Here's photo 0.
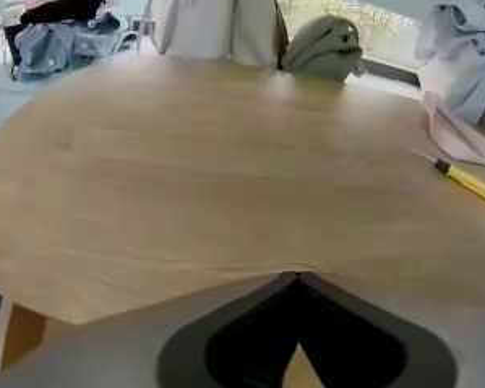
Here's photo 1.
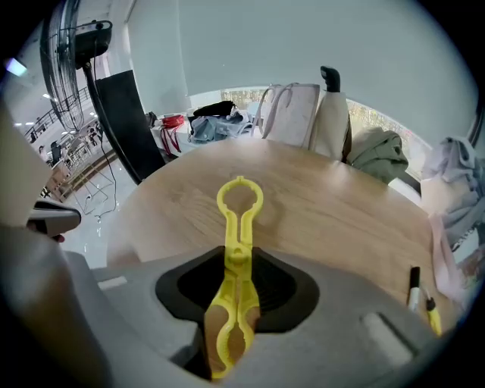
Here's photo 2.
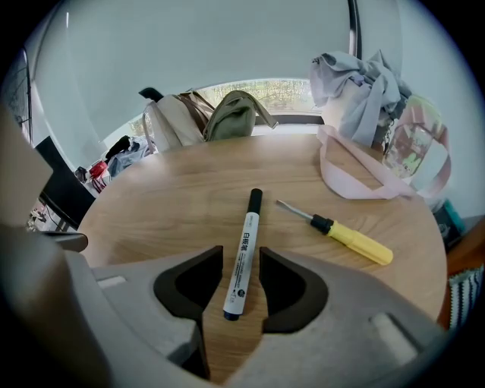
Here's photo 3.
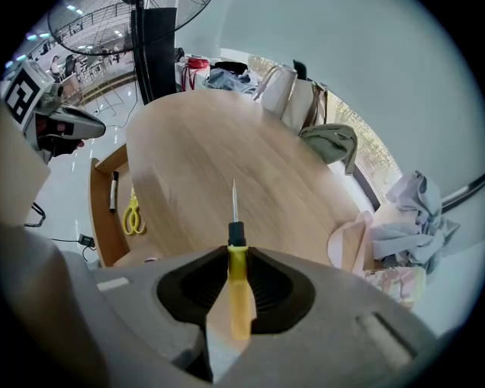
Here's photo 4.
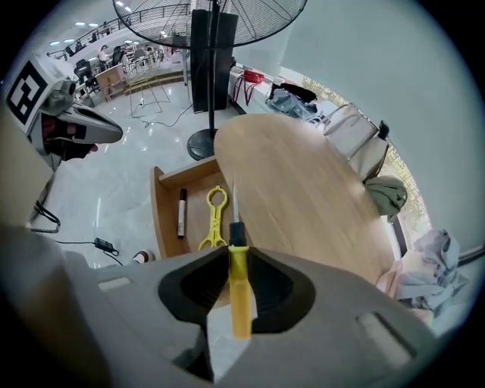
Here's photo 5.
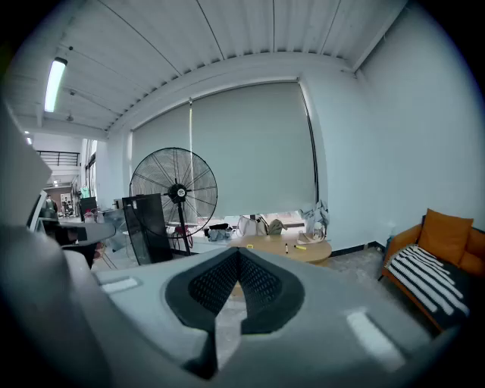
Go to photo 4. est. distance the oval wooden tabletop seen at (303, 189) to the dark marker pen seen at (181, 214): 32.2 cm
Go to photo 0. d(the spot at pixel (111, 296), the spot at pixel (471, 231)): 38.1 cm
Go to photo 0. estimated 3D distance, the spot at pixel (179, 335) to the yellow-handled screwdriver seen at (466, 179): 40.9 cm
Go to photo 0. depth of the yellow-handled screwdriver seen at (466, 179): 27.3 cm
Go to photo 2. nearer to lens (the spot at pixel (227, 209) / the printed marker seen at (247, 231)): the printed marker seen at (247, 231)
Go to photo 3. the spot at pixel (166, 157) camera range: 21.5 cm
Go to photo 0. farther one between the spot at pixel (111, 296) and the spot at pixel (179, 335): the spot at pixel (111, 296)
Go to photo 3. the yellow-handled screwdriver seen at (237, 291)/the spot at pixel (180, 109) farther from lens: the spot at pixel (180, 109)
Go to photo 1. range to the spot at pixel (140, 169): 95.1 cm
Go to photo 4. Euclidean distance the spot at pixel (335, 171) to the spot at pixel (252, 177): 30.3 cm
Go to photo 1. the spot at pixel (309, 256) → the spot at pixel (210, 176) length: 21.4 cm
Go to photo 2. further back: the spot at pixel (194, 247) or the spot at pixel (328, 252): the spot at pixel (194, 247)
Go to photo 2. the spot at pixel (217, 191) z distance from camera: 18.3 cm
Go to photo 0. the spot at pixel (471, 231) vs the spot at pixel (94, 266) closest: the spot at pixel (94, 266)
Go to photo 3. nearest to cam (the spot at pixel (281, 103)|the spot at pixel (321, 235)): the spot at pixel (321, 235)
